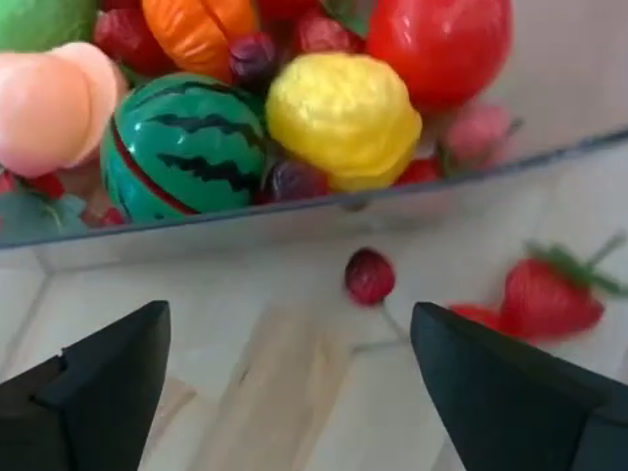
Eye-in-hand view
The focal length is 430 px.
If the picture were gradually cropped from its right side, which of the red berry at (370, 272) or the strawberry at (552, 308) would survive longer? the red berry
With pixel rows counted downward from the top edge, which has the smaller row number, the red toy tomato at (440, 39) or the red berry? the red toy tomato
After flipping this image so left swaps with right, is the strawberry at (552, 308) on the right or left? left
